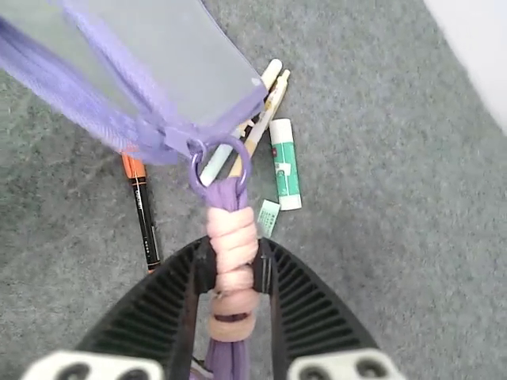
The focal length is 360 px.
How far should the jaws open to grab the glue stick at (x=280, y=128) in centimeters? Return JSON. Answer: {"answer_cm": 1.8}
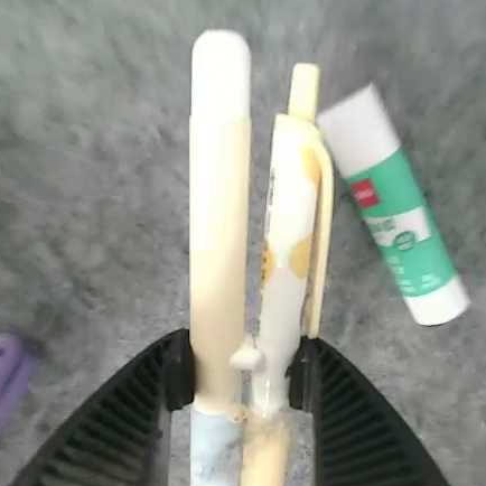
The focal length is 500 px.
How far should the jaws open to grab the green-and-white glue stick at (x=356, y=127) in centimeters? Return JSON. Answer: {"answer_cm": 1.9}
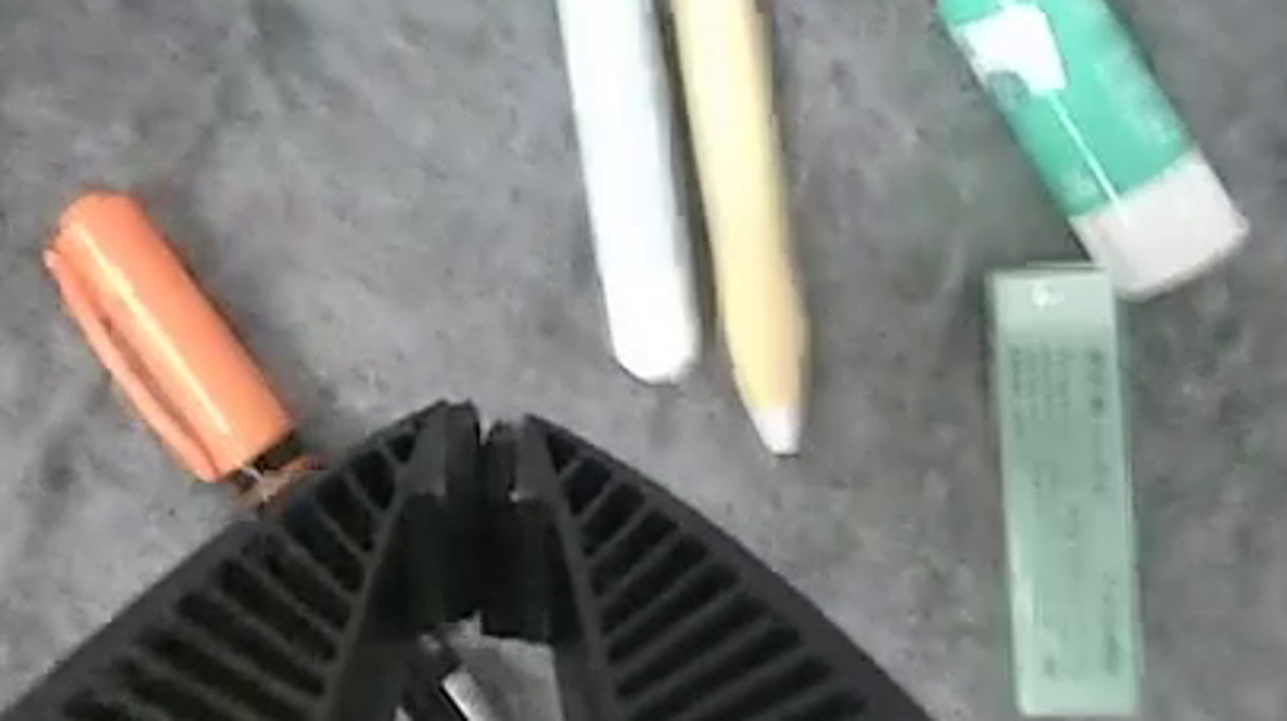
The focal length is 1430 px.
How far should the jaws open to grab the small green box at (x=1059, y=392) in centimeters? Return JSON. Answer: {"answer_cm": 1.6}
